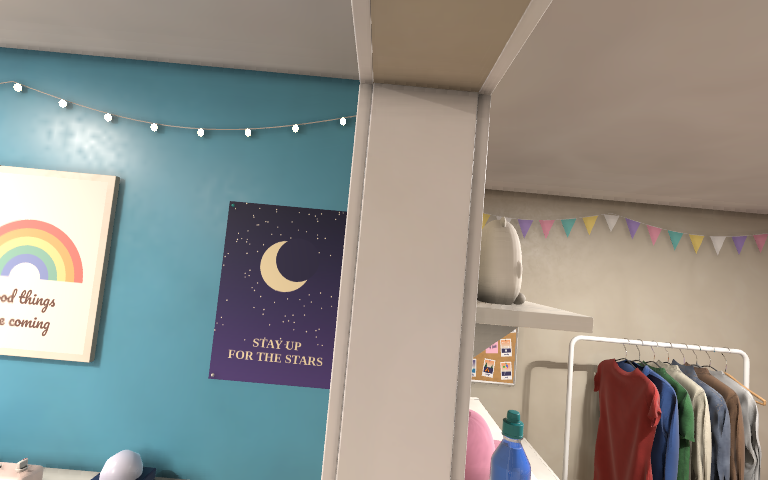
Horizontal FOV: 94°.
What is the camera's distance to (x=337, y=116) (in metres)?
1.060

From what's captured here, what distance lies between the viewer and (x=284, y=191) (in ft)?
3.419

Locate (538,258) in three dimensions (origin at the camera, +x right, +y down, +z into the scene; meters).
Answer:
(0.964, 0.115, 2.252)

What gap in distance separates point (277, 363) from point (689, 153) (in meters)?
1.682

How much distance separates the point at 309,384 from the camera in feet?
3.292

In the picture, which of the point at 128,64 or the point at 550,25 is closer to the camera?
the point at 550,25

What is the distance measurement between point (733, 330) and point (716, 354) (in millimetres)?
186

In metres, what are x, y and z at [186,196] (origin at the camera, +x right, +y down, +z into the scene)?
(-0.568, -0.125, 1.038)

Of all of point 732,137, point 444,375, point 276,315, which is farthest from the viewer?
point 732,137

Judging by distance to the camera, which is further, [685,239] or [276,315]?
[685,239]

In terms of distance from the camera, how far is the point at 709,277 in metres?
2.256

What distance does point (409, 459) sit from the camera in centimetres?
38.0

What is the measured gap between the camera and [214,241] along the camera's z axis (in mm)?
1030

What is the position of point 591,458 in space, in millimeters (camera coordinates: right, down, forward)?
(1248, 1314, 2171)

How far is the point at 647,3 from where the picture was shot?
2.250 ft

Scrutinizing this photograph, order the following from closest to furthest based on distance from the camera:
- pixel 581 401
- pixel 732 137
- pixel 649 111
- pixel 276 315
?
pixel 276 315 < pixel 649 111 < pixel 732 137 < pixel 581 401

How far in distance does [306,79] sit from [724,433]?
2.327m

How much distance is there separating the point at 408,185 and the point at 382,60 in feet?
0.424

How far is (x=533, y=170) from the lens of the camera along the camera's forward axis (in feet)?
5.918

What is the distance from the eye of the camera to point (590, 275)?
224.8cm

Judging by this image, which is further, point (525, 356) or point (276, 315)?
point (525, 356)

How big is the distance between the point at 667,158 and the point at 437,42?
5.274ft

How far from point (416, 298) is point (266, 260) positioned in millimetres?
734
